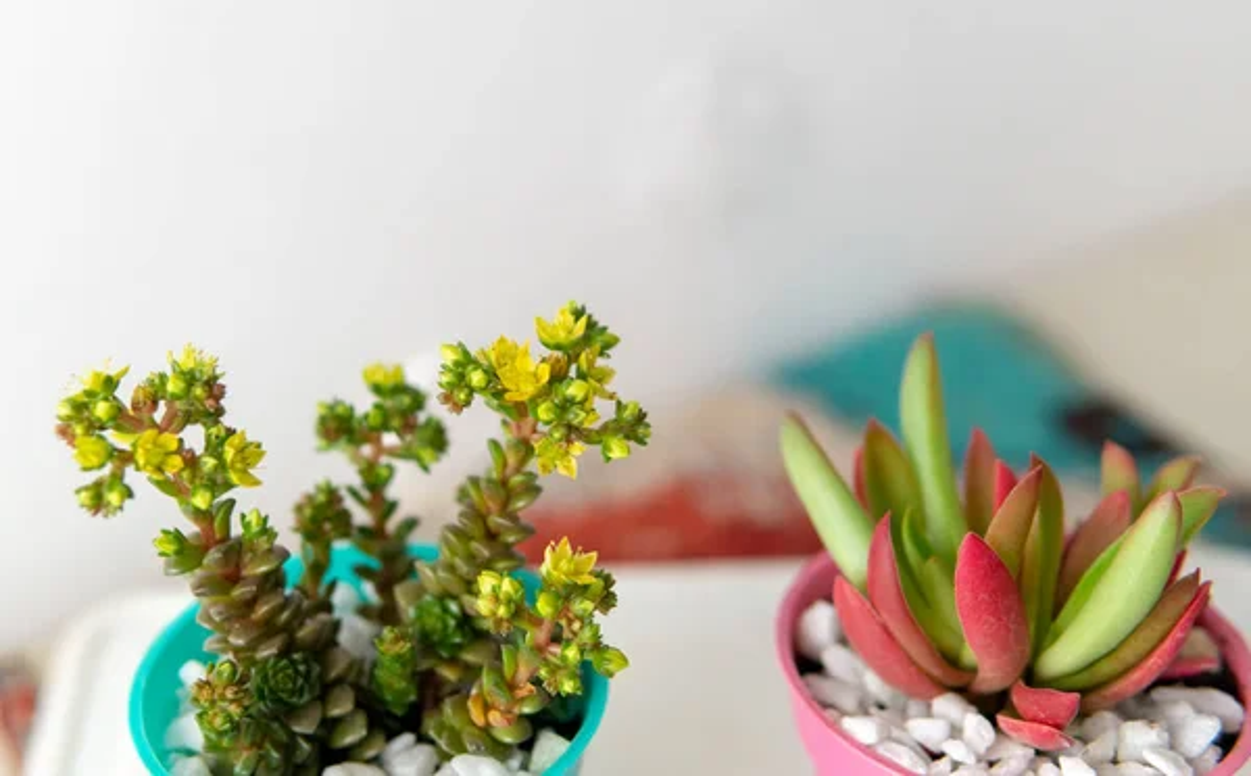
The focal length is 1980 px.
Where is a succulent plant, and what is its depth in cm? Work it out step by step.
Position in the image: (1003, 566)
Edge pixels: (787, 470), (1183, 641)
Apparent span = sqrt((1183 - 787)^2 + (641 - 470)^2) = 431 px
Real span: about 7.0 cm
Distance from the camera = focal length * real span / apparent span = 1980 * 7.0 / 431 = 32.2 cm
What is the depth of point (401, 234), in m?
0.412
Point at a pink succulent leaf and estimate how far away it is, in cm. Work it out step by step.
Position in the image: (901, 612)
Edge pixels: (874, 530), (947, 685)
Apparent span = sqrt((947 - 874)^2 + (685 - 530)^2) = 171 px
Real span: about 2.7 cm
Distance from the camera = focal length * real span / apparent span = 1980 * 2.7 / 171 = 31.3 cm
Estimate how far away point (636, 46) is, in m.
0.420
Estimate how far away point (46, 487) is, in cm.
37.9
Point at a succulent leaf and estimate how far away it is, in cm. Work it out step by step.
Position in the image: (930, 447)
Edge pixels: (914, 345), (949, 558)
Apparent span = sqrt((949 - 914)^2 + (558 - 345)^2) = 216 px
Real span: about 3.7 cm
Distance from the camera = focal length * real span / apparent span = 1980 * 3.7 / 216 = 33.9 cm
